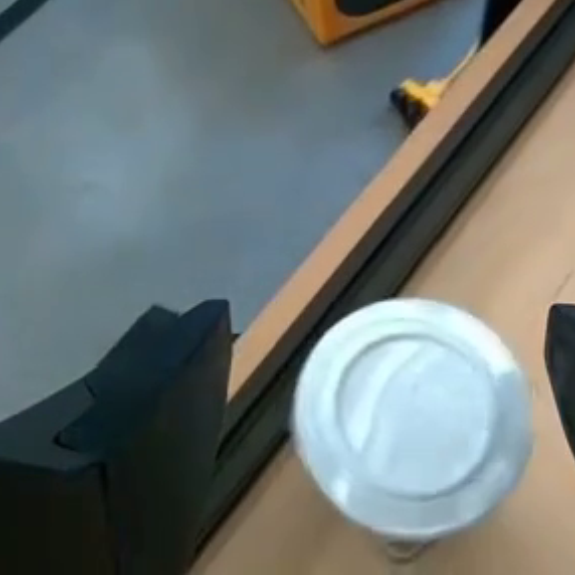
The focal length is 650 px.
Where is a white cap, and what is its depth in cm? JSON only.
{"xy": [413, 415], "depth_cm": 12.2}
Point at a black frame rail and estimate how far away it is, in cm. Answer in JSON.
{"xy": [471, 153], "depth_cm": 25.6}
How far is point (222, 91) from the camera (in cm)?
137.9
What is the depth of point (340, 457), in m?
0.12
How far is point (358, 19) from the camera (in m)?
1.35
